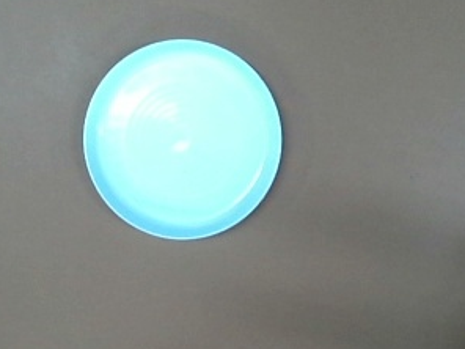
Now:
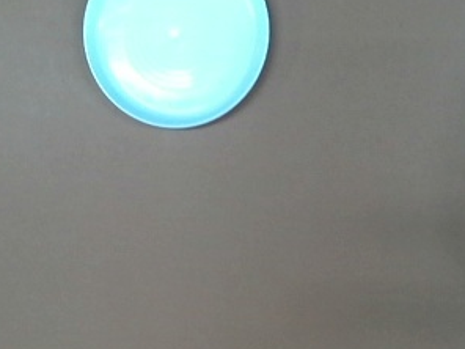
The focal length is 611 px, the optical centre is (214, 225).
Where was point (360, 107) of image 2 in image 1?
[356, 249]
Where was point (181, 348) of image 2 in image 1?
out of view
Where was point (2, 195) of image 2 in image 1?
out of view
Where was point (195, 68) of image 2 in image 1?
[196, 178]
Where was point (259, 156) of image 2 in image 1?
[246, 279]
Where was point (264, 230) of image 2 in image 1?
out of view
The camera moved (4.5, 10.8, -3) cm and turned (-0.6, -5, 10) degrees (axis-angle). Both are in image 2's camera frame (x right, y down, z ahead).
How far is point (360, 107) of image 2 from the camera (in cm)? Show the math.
Match in image 1: (356, 249)
Lens distortion: small
Without the rotation = (356, 249) rotated by (0.6, 5, -10) degrees = (415, 213)
Parallax in y = 213 - 107 = 106 px
Pixels from centre = 213 - 225 = -12 px
Depth = (focal length * move down - pixels from centre * move ahead) / parallax = (611 * 10.8 - (-12) * (-3)) / 106 = (6598.8 - 36) / 106 = 6562.8 / 106 = 61.9 cm
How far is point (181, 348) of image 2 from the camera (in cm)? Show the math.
Match in image 1: out of view, so can't triangulate
Depth by eye: about 67.0 cm
